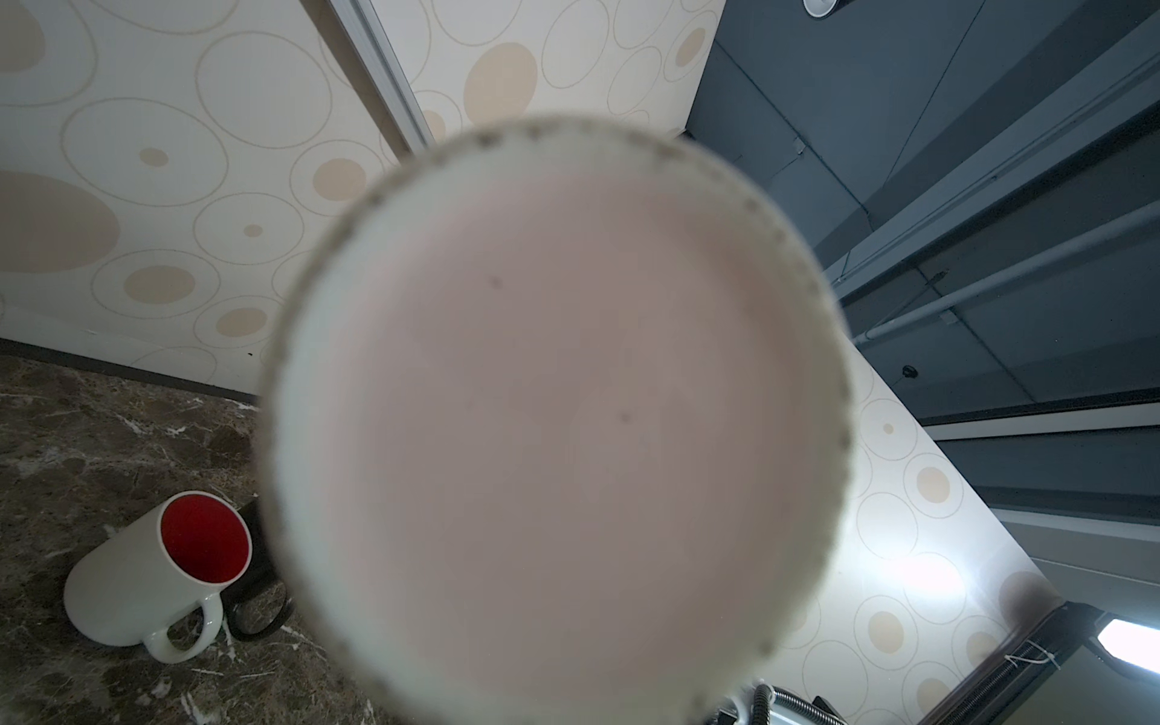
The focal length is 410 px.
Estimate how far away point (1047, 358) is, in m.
2.209
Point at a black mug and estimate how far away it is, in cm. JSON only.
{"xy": [260, 577], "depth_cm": 40.1}
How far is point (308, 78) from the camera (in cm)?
38.3
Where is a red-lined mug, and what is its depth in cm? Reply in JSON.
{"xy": [159, 572], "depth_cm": 30.8}
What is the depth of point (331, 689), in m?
0.475
